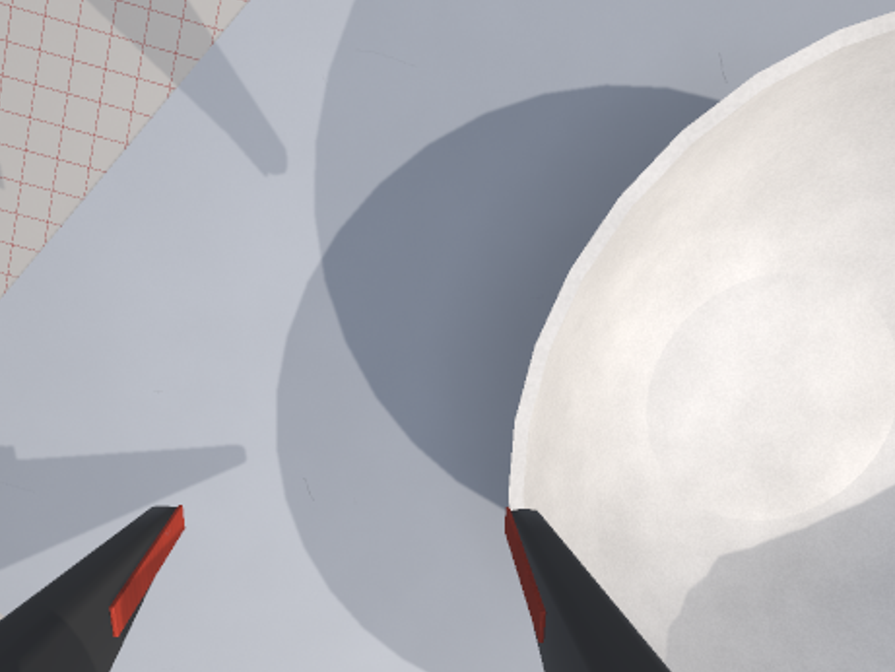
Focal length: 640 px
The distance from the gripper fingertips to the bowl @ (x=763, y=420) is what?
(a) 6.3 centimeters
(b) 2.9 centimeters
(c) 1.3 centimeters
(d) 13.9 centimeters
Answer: d
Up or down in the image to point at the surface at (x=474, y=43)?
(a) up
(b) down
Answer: a
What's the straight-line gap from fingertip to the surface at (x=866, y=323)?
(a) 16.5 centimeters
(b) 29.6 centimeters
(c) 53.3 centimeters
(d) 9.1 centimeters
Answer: a
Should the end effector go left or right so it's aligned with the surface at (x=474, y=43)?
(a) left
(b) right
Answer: b
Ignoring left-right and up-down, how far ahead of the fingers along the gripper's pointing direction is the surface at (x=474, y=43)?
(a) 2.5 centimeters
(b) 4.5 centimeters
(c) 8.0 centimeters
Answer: c
